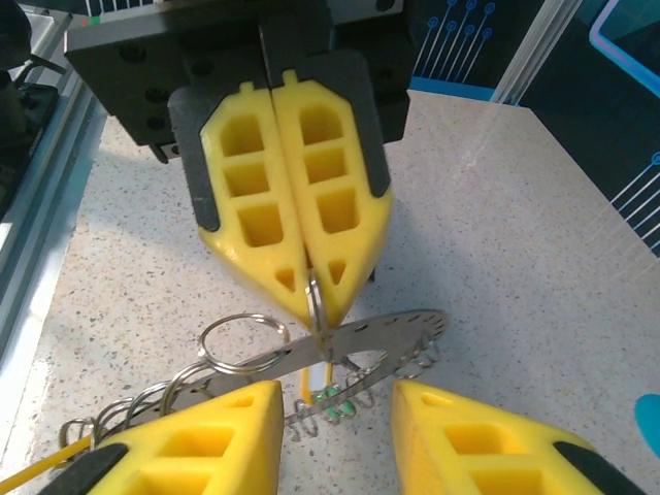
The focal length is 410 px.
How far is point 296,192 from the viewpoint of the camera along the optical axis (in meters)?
0.104

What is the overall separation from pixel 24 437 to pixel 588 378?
0.456 m

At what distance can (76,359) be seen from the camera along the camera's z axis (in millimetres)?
283

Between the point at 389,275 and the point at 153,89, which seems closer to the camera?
the point at 153,89

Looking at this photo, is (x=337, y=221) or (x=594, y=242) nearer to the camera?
(x=337, y=221)

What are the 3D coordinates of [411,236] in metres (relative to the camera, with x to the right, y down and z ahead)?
(0.090, -0.017, 0.454)

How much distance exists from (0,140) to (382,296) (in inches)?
15.11

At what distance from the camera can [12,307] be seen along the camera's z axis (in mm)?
299

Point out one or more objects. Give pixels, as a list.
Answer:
- green tag [347,407]
- keyring [318,307]

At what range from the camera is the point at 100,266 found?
33.6cm

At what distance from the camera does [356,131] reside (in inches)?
4.19

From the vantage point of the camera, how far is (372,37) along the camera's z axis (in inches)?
5.23

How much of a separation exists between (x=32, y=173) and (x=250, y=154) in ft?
1.282

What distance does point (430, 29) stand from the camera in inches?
27.58

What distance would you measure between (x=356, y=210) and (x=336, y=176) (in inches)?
0.44

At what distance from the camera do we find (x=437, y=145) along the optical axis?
0.597 m

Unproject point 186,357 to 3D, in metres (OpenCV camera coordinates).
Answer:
(-0.110, 0.080, 0.304)
